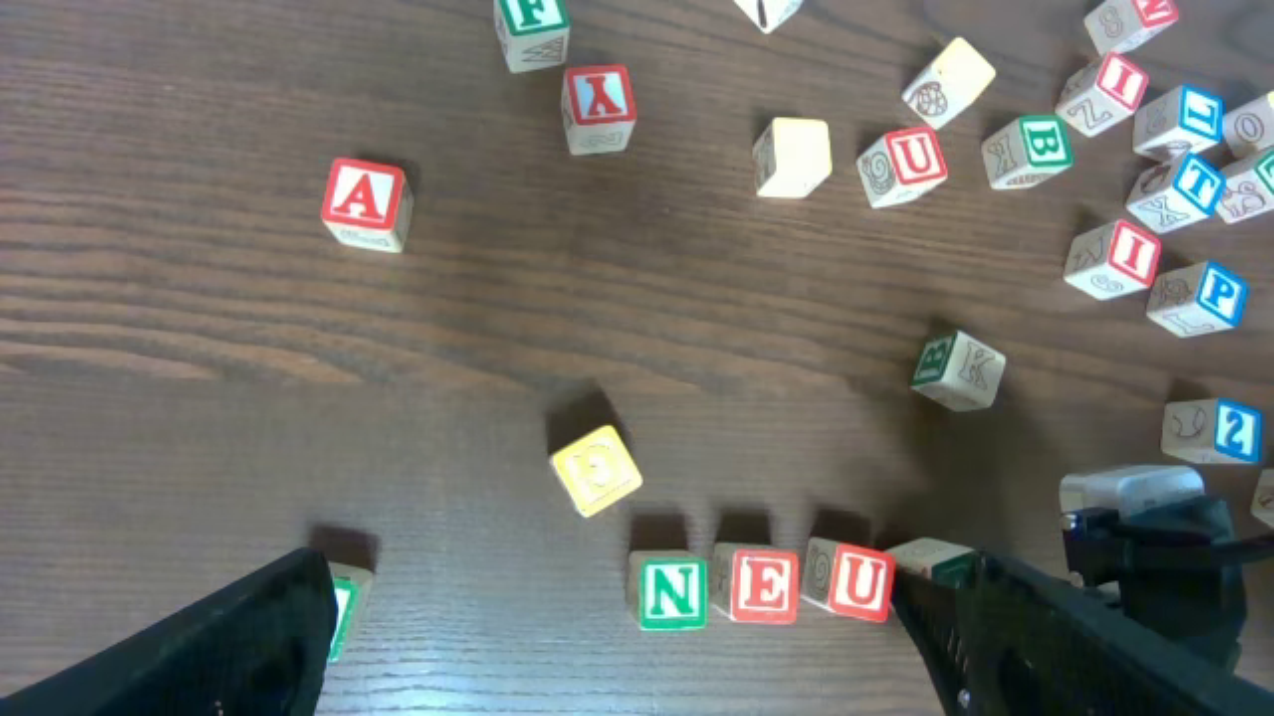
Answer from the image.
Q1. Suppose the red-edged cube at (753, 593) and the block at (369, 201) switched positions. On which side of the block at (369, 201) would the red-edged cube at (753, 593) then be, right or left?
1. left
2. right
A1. 1

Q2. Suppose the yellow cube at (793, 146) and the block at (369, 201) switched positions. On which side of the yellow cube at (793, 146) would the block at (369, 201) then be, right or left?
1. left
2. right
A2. 2

